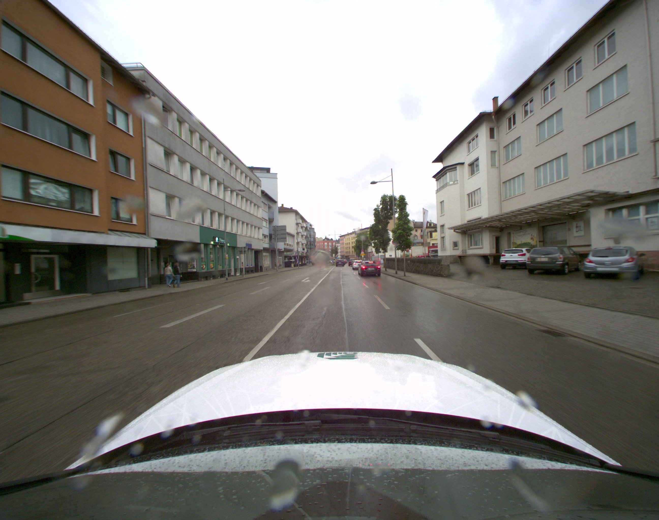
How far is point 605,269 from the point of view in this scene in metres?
11.3

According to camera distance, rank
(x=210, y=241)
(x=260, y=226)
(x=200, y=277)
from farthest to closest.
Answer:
(x=260, y=226)
(x=210, y=241)
(x=200, y=277)

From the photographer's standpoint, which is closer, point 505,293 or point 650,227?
point 505,293

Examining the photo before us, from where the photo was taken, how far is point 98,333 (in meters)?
5.80

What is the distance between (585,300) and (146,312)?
14.3 metres

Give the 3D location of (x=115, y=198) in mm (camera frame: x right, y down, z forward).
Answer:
(-12818, -3461, 14421)

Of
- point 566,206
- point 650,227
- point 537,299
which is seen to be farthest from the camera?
point 566,206

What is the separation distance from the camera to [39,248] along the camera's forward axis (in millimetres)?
12763

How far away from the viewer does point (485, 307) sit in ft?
25.1

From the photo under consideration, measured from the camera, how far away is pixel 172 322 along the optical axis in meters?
6.50

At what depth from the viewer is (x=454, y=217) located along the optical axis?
118ft

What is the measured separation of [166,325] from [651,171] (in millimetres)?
27050

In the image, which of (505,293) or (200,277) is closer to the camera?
(505,293)

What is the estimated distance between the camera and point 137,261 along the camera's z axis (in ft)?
52.0

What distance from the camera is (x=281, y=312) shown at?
24.1 ft

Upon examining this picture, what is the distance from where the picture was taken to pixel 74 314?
9254 mm

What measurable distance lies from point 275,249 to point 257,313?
1643 inches

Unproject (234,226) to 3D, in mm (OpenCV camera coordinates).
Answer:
(-12213, -3915, 30071)

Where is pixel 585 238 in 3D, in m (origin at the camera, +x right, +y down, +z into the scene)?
(20.30, -1.58, 19.91)

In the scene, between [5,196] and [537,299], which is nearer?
[537,299]

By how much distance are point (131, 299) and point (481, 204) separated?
35.8 meters

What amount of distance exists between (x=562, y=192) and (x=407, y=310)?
949 inches

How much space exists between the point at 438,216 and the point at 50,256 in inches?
1673
